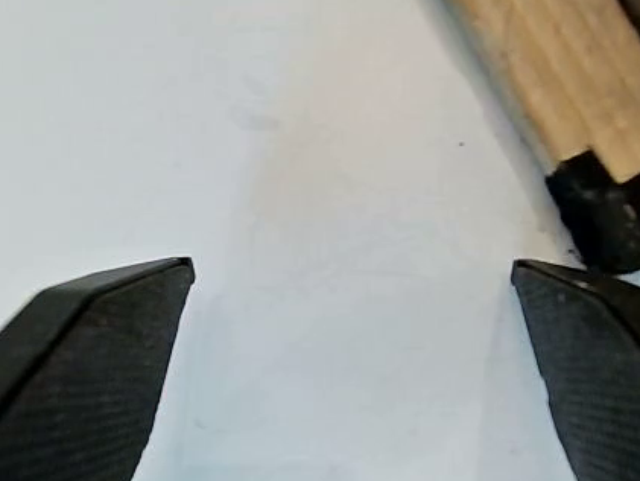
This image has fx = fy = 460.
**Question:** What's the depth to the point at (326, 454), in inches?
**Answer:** Depth: 4.0 inches.

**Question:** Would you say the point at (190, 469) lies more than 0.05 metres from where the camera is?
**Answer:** Yes

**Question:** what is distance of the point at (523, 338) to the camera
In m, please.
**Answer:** I'd estimate 0.098 metres.

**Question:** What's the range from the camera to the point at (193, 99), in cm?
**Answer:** Roughly 12.4 centimetres.

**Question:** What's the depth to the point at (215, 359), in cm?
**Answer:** About 11.0 centimetres from the camera.

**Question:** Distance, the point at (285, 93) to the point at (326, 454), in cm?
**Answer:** Approximately 8.8 centimetres.

